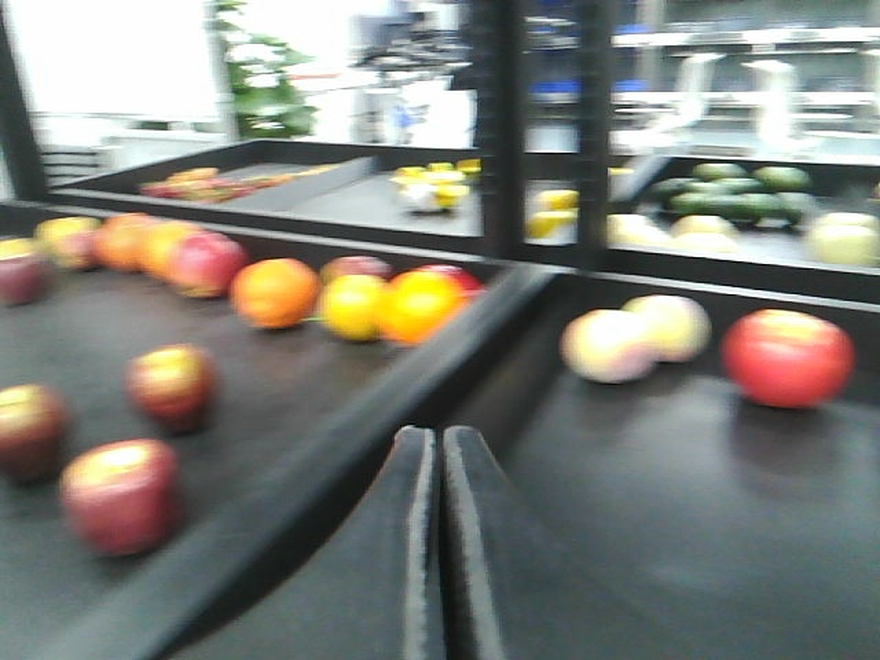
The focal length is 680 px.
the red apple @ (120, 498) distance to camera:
475 mm
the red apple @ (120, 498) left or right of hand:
Left
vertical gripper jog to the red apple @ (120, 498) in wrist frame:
Down: 220 mm
